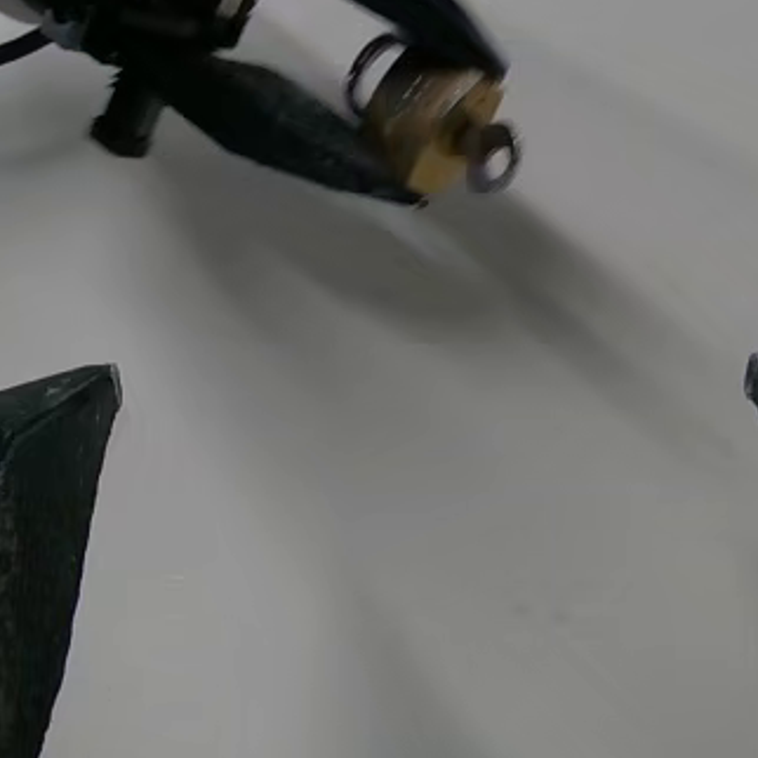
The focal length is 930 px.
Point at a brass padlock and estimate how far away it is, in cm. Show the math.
Pixel: (429, 116)
Edges: (407, 184), (456, 66)
Size in pixels = sqrt((456 - 407)^2 + (184 - 66)^2) = 128 px
Real size: about 2.3 cm
Depth = focal length * real size / size in pixels = 930 * 2.3 / 128 = 16.7 cm
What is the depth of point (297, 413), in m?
0.201
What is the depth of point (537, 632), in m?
0.158
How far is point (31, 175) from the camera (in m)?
0.278
